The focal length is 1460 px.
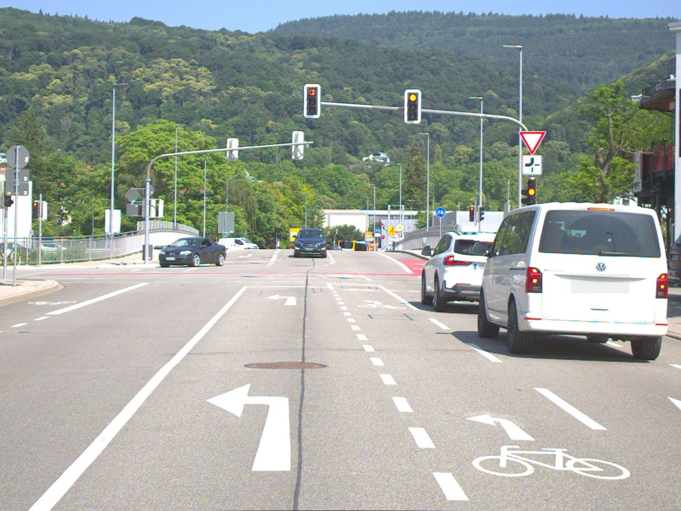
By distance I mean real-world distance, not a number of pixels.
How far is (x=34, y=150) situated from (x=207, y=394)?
963 inches

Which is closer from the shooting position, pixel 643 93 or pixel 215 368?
pixel 215 368

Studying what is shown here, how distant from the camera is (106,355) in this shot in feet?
56.0

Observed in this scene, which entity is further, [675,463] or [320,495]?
[675,463]

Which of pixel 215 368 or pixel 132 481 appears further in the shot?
pixel 215 368

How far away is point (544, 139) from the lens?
4539cm

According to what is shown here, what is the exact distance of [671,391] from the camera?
1453 cm

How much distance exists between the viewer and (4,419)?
37.4 ft

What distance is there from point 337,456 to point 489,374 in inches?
234

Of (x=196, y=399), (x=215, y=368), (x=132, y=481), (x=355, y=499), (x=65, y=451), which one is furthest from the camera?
(x=215, y=368)

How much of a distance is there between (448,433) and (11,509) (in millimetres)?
3966

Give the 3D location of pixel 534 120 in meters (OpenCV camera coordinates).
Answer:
(6.03, -4.16, 45.32)

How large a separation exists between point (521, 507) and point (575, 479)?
0.99 metres

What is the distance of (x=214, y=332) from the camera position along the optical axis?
67.8 ft

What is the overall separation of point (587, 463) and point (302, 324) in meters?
13.0

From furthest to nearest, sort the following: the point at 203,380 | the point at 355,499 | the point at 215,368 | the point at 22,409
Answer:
the point at 215,368 → the point at 203,380 → the point at 22,409 → the point at 355,499

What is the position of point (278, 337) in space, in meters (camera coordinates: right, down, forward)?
(-0.85, 1.11, 19.80)

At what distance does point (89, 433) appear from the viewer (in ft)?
35.0

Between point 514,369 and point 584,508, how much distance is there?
8.02 meters

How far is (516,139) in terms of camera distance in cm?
4547

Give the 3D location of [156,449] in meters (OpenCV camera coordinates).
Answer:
(-1.25, 1.31, 9.87)

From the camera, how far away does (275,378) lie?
1439 cm

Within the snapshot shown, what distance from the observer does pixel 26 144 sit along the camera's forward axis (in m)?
36.5
